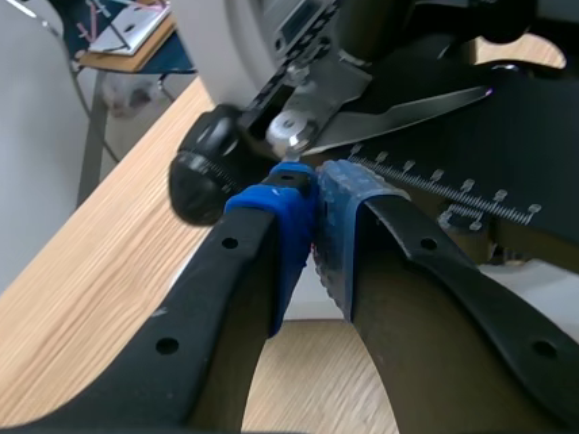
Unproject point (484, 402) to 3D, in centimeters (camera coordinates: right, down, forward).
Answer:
(2.6, 2.5, 7.3)

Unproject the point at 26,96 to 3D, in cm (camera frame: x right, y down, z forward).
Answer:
(-71.6, -32.7, 139.8)

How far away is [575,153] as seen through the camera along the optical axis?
156mm

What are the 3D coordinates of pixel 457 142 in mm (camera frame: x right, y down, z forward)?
(53, -24, 169)

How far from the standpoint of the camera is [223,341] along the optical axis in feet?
0.24

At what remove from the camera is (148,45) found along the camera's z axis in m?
1.13

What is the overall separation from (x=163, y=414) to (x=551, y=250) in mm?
126

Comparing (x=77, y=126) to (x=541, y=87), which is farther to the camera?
(x=77, y=126)

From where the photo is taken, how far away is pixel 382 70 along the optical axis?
0.20 metres

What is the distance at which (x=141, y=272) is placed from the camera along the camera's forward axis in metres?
0.42

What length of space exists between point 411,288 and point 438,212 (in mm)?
79

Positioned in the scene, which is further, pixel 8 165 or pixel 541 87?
pixel 8 165

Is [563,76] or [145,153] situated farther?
[145,153]

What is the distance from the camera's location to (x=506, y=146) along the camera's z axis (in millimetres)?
163

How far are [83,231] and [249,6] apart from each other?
328mm

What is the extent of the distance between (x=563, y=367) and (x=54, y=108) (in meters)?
1.62

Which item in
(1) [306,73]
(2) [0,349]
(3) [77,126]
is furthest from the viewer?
(3) [77,126]

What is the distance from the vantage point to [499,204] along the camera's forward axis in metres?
0.15

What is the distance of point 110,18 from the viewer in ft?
3.99

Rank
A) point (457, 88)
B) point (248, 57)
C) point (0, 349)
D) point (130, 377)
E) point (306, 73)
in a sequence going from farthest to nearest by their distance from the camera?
point (0, 349) > point (248, 57) > point (306, 73) > point (457, 88) > point (130, 377)

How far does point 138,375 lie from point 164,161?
1.450 feet

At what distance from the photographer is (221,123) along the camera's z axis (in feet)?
0.85

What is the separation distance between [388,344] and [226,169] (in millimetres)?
170
